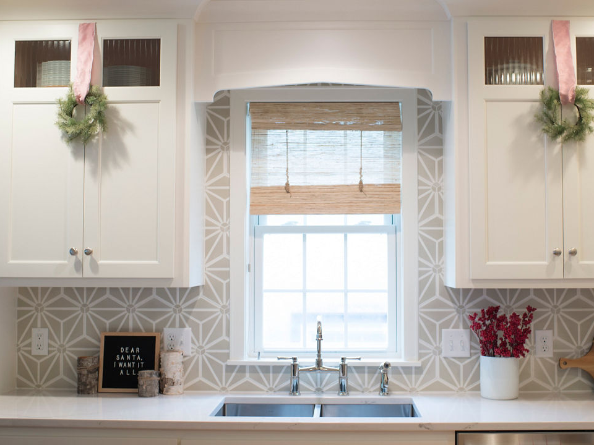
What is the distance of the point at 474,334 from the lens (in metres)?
2.32

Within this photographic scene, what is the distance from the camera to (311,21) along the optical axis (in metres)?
2.15

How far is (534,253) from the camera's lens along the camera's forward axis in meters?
2.00

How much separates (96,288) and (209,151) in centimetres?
82

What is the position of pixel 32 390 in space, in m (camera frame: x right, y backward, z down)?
(-1.19, -2.43, 0.76)

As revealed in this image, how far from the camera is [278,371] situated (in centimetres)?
238

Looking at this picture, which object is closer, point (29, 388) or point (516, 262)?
point (516, 262)

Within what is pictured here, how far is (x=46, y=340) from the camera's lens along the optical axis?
97.6 inches

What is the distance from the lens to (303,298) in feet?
8.19

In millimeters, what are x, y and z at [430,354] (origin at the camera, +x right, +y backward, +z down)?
(604, -2338, 598)

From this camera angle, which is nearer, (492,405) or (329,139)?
(492,405)

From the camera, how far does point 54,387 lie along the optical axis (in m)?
2.48

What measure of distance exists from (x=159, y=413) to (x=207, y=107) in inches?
52.7

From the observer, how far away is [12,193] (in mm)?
2176

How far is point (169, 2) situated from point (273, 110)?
0.62 metres

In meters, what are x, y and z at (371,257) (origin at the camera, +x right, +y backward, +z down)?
(0.36, -2.48, 0.17)

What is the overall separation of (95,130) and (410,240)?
4.61 feet

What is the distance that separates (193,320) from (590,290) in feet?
5.94

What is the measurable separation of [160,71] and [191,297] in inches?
39.2

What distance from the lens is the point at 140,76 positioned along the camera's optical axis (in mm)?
2169

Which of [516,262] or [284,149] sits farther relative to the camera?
[284,149]
